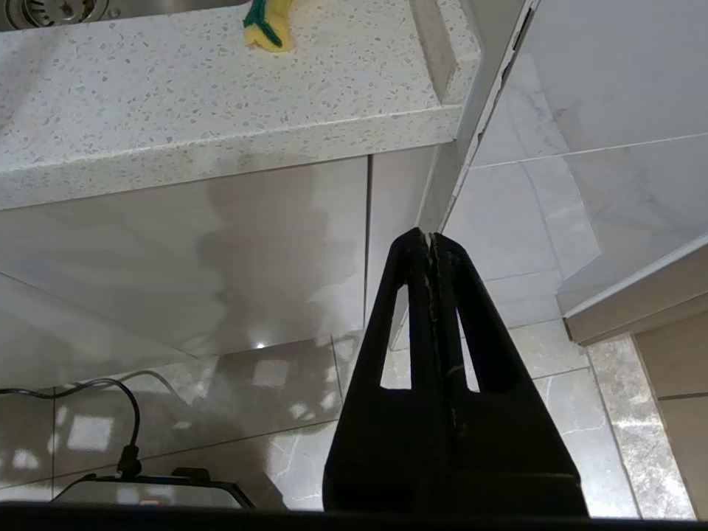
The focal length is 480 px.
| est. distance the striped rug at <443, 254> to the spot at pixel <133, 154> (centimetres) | No striped rug in view. |
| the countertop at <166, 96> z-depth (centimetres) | 30 |
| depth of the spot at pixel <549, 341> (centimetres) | 101 |
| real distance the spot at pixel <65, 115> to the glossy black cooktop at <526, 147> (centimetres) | Not in the image. |
